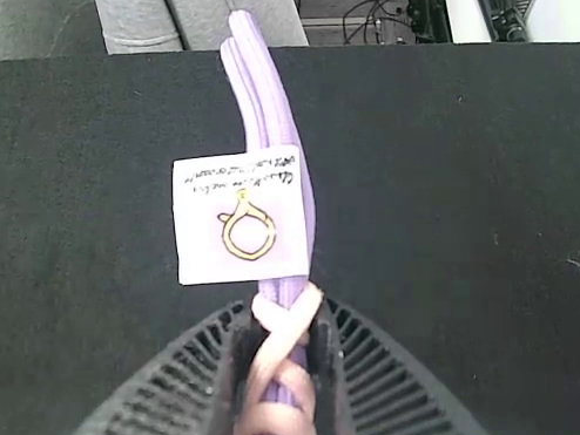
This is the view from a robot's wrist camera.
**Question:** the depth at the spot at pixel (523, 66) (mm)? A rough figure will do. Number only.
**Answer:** 383

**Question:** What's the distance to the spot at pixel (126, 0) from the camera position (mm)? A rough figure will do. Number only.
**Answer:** 467

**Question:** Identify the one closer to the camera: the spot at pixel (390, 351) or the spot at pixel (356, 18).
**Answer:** spot at pixel (390, 351)

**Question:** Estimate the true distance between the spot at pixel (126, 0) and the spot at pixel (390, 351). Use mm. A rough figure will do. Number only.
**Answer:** 446

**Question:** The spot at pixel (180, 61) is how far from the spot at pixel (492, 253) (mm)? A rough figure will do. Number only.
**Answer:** 266

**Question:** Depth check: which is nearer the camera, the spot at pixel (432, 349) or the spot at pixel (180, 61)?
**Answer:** spot at pixel (432, 349)

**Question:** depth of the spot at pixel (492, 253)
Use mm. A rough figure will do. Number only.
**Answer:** 334

